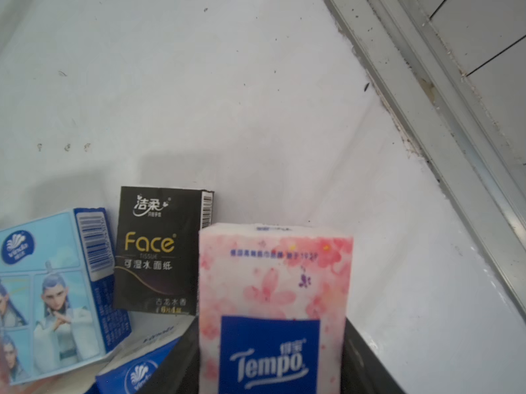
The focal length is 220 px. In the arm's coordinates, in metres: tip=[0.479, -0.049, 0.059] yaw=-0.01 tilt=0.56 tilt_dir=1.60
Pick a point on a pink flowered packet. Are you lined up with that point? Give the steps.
Pink flowered packet: pixel (271, 275)
Going straight down, the gripper lands at: (273, 325)
Offset right in the image ≈ 0.001 m
Offset up in the image ≈ 0.026 m
Image right, in the arm's axes = (cos(yaw), sin(yaw)) = (cos(-0.01), sin(-0.01)) = (1.000, -0.010)
Image up, in the arm's axes = (-sin(yaw), cos(yaw)) = (0.010, 1.000)
Move = offset right · image right + offset up · image up = 0.001 · (1.000, -0.010) + 0.026 · (0.010, 1.000) = (0.001, 0.026) m
Target = tip + move = (0.479, -0.049) + (0.001, 0.026) = (0.480, -0.023) m
Length of the move = √(0.001² + 0.026²) = 0.026 m
Lined up (within 0.02 m)? 0.026 ≥ 0.02, so no
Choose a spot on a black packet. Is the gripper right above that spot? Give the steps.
Black packet: pixel (159, 248)
Going straight down, the gripper lands at: (273, 325)
Offset right in the image ≈ -0.059 m
Offset up in the image ≈ 0.028 m
Image right, in the arm's axes = (cos(yaw), sin(yaw)) = (cos(-0.01), sin(-0.01)) = (1.000, -0.010)
Image up, in the arm's axes = (-sin(yaw), cos(yaw)) = (0.010, 1.000)
Move = offset right · image right + offset up · image up = -0.059 · (1.000, -0.010) + 0.028 · (0.010, 1.000) = (-0.059, 0.029) m
Target = tip + move = (0.479, -0.049) + (-0.059, 0.029) = (0.420, -0.020) m
Length of the move = √((-0.059)² + 0.029²) = 0.066 m
Lined up (within 0.02 m)? 0.066 ≥ 0.02, so no
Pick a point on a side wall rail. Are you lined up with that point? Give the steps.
Side wall rail: pixel (461, 165)
Going straight down, the gripper lands at: (273, 325)
Offset right in the image ≈ 0.119 m
Offset up in the image ≈ 0.075 m
Image right, in the arm's axes = (cos(yaw), sin(yaw)) = (cos(-0.01), sin(-0.01)) = (1.000, -0.010)
Image up, in the arm's axes = (-sin(yaw), cos(yaw)) = (0.010, 1.000)
Move = offset right · image right + offset up · image up = 0.119 · (1.000, -0.010) + 0.075 · (0.010, 1.000) = (0.120, 0.074) m
Target = tip + move = (0.479, -0.049) + (0.120, 0.074) = (0.599, 0.025) m
Length of the move = √(0.120² + 0.074²) = 0.141 m
Lined up (within 0.02 m)? 0.141 ≥ 0.02, so no
